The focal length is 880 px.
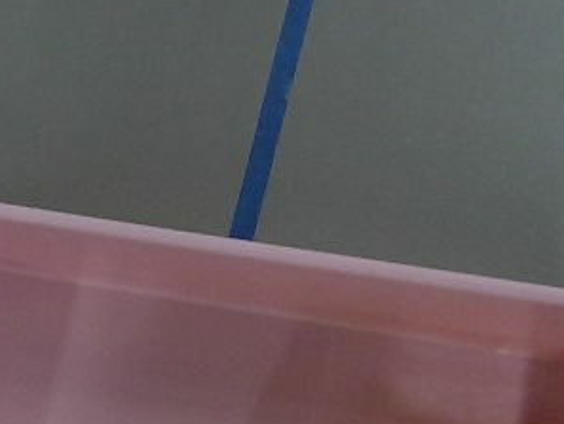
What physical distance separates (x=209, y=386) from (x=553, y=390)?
0.450ft

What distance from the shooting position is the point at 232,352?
35.8cm

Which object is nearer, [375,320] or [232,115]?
[375,320]

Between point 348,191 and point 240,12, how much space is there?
94 millimetres

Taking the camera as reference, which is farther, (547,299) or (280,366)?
(280,366)

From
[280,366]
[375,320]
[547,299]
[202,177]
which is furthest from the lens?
[202,177]

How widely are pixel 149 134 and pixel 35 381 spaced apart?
0.383 feet

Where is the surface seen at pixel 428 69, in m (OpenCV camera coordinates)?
(0.062, -0.060, 0.376)

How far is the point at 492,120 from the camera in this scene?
1.206 feet

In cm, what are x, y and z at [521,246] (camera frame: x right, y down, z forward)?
(9.7, 1.4, 35.5)

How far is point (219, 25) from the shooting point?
0.392 m

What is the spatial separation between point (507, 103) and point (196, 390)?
0.176 meters

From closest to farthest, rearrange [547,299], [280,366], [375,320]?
[547,299]
[375,320]
[280,366]

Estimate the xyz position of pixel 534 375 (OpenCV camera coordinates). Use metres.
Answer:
(0.099, 0.064, 0.341)

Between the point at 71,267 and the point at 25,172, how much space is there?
70 millimetres

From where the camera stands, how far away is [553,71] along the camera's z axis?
1.208ft

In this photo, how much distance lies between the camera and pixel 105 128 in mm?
390

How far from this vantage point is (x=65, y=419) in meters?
0.362

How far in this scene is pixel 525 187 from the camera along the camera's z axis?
36.0 centimetres

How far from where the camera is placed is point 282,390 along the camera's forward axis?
1.158 feet

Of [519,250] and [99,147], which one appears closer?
[519,250]

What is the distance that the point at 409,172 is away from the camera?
368 millimetres

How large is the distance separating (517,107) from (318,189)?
0.089 m
